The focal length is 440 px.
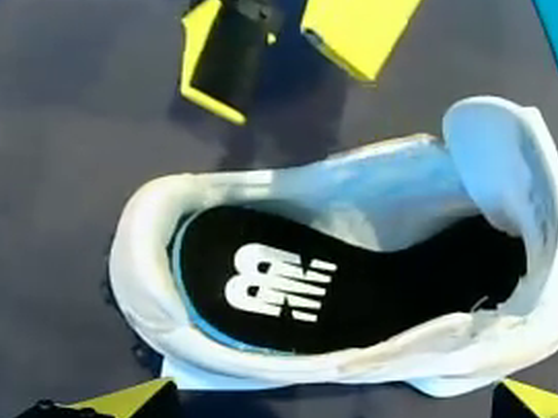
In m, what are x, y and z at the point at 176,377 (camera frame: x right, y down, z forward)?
(-0.057, 0.088, 0.215)

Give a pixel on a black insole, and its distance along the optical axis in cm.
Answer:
(293, 285), 17.3 cm

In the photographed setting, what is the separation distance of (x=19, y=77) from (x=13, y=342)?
0.202 metres

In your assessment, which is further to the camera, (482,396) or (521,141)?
(482,396)

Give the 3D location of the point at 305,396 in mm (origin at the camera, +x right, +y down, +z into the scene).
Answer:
(13, 102, 222)

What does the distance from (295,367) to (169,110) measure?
0.670 ft

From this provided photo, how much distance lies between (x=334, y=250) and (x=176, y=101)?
167mm

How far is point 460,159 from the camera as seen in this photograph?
0.139 m

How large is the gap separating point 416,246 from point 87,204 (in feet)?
0.643

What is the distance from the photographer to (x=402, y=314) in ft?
0.585

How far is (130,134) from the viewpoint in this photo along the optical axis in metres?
0.277

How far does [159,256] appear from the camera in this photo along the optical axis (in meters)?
0.134

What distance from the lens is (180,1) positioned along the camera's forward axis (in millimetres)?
333

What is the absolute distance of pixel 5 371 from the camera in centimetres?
20.9

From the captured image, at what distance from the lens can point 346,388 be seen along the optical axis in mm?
225

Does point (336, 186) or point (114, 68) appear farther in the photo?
point (114, 68)

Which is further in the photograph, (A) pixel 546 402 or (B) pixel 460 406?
(B) pixel 460 406

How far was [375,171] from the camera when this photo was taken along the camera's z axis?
0.167 metres
